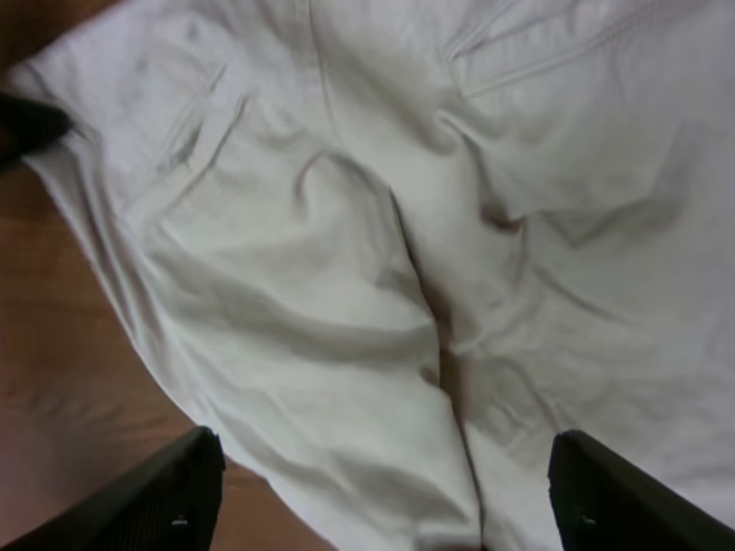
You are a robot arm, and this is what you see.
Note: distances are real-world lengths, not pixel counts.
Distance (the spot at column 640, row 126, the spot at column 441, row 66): 0.101 meters
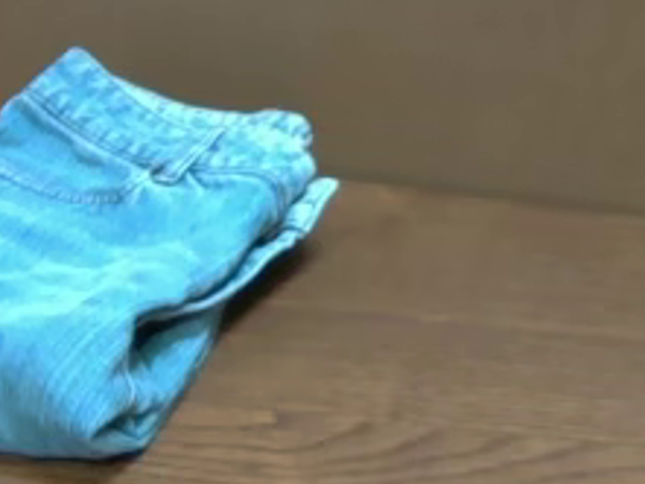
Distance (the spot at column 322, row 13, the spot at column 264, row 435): 0.287 meters
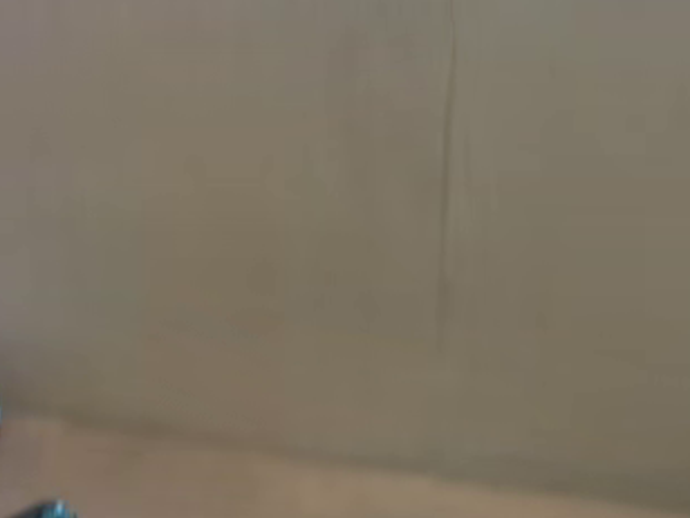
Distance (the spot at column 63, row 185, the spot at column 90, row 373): 0.224 meters
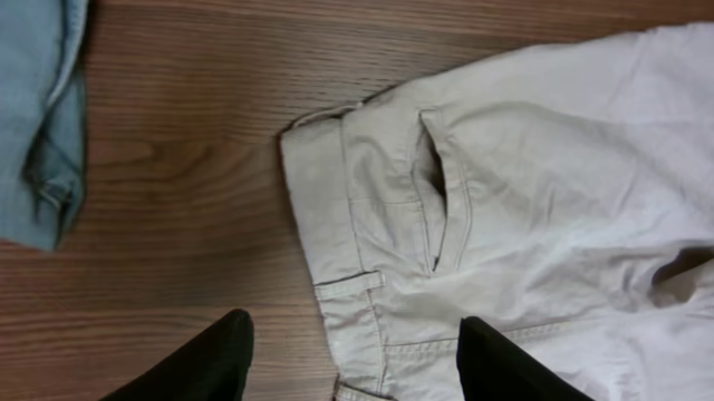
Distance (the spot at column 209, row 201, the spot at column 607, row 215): 0.328 meters
